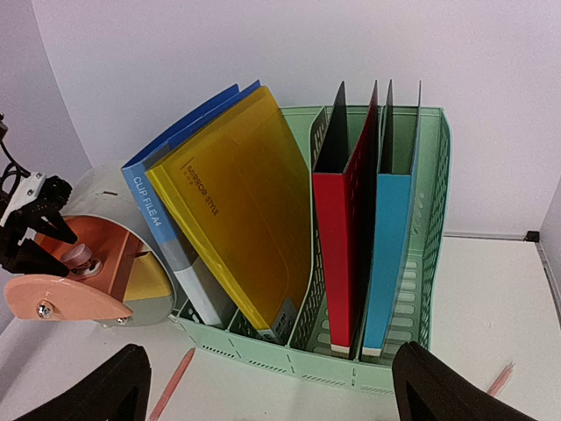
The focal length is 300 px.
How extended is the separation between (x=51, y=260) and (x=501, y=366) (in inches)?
23.73

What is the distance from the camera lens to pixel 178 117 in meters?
0.60

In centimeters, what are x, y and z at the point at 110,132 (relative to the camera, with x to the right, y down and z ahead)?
(-42.3, -20.3, 68.6)

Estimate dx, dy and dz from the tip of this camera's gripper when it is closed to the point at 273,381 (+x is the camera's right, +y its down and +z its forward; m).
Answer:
(-0.001, 0.183, 0.276)

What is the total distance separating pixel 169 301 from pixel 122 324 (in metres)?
0.12

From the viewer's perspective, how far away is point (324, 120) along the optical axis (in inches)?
15.46

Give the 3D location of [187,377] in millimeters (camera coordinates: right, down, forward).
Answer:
(-130, 248, 391)

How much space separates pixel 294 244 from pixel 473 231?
0.40m

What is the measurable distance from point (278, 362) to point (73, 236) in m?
0.31

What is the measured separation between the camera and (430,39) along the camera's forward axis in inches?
14.15

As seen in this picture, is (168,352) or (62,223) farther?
(168,352)

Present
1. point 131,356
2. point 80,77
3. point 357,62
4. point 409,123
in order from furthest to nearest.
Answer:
point 80,77 > point 357,62 > point 409,123 > point 131,356

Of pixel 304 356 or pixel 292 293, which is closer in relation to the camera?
pixel 304 356

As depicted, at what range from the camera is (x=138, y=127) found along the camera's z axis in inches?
25.49

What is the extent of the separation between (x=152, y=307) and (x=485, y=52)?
649 millimetres

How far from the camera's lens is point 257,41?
1.480 feet

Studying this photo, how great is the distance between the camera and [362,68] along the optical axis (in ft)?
1.40

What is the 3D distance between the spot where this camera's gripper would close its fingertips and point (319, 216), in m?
0.12

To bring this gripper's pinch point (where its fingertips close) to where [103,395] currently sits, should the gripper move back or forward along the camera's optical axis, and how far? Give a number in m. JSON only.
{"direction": "back", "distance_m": 0.028}

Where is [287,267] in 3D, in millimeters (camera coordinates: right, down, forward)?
(16, 71, 380)

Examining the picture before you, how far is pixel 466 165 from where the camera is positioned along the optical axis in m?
0.46

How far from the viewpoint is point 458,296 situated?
0.41 meters

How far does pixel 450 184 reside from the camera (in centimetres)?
49.0

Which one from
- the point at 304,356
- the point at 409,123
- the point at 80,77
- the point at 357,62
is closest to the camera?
the point at 304,356

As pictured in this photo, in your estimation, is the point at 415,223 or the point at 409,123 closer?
the point at 409,123

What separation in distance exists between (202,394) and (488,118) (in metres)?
0.61

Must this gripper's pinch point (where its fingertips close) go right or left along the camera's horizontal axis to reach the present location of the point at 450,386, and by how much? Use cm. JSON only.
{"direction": "right", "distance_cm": 4.9}
